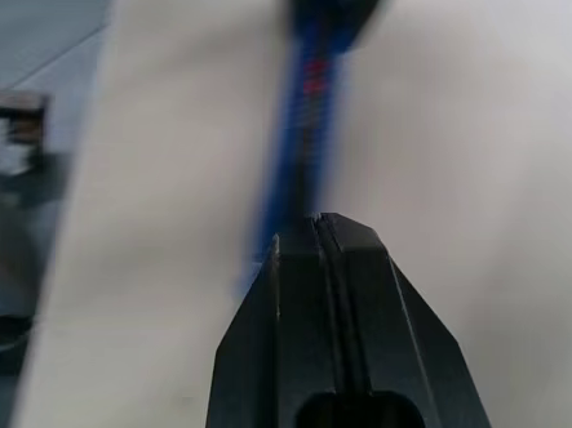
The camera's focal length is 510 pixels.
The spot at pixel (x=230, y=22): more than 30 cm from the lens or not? No.
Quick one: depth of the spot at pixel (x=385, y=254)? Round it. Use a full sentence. In camera coordinates, the spot at pixel (x=385, y=254) has a depth of 7 cm.
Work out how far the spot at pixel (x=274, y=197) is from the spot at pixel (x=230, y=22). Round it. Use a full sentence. The spot at pixel (x=230, y=22) lies at a distance from the spot at pixel (x=274, y=197) of about 7 cm.
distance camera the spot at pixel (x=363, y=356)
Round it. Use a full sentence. The photo places the spot at pixel (x=363, y=356) at a depth of 6 cm.
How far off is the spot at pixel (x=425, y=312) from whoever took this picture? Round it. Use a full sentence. The photo places the spot at pixel (x=425, y=312) at a depth of 7 cm.
